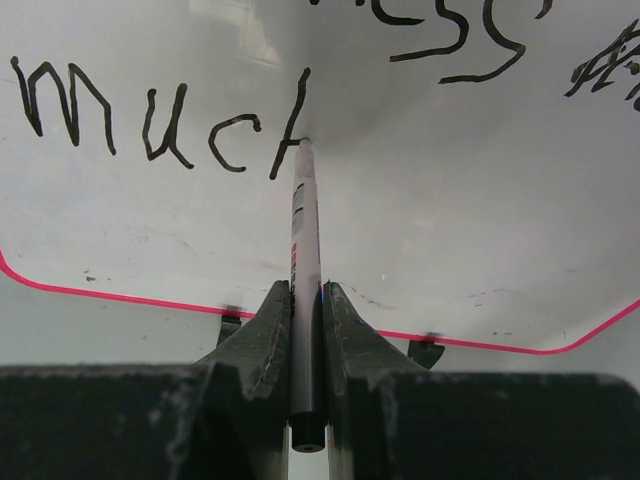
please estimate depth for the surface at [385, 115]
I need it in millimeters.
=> 185 mm
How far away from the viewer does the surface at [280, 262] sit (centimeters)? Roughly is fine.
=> 26 cm
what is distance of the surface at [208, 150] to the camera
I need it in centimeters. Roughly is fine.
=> 20 cm
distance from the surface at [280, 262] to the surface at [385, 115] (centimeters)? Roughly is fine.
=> 11 cm
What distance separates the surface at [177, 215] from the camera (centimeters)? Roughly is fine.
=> 23 cm
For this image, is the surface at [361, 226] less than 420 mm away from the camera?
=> Yes
